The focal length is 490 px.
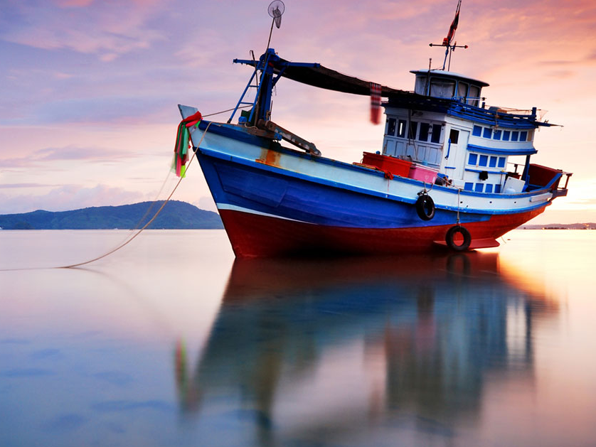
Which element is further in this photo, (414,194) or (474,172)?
(474,172)

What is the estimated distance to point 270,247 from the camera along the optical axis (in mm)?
16874

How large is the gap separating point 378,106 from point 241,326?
35.0ft

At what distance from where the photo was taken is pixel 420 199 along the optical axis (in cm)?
1750

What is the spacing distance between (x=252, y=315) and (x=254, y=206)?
6852 mm

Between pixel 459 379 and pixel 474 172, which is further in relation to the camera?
pixel 474 172

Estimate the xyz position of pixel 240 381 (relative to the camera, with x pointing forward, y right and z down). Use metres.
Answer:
(4.98, -0.58, 1.61)

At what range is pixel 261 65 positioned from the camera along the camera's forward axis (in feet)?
48.3

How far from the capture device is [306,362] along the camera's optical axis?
18.8 ft

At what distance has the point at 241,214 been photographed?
50.3ft

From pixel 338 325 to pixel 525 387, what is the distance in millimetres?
3331

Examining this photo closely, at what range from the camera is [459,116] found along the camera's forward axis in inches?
779

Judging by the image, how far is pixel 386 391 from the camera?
4737 mm

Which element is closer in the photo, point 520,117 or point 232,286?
point 232,286

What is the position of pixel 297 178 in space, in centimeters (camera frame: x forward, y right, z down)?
(1493, -2, -140)

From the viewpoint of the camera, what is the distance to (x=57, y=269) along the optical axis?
16.9m

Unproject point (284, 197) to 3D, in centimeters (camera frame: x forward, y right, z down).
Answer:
(1514, -41, -80)

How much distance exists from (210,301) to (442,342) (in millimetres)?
5164

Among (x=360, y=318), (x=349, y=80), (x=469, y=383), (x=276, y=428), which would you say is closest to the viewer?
(x=276, y=428)

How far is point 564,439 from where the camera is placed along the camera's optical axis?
3670 mm

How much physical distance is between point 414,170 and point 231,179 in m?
6.96

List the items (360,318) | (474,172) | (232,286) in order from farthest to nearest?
(474,172), (232,286), (360,318)

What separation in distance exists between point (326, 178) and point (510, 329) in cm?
856
